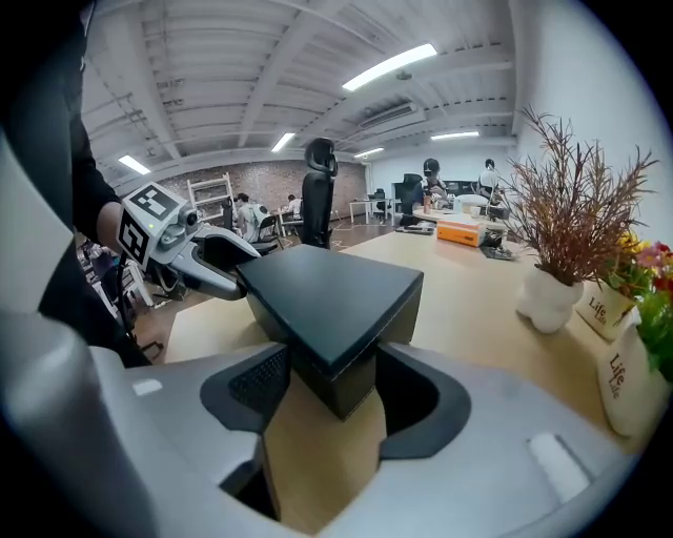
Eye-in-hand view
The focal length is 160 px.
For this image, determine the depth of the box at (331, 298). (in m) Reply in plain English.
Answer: It's about 0.10 m away.
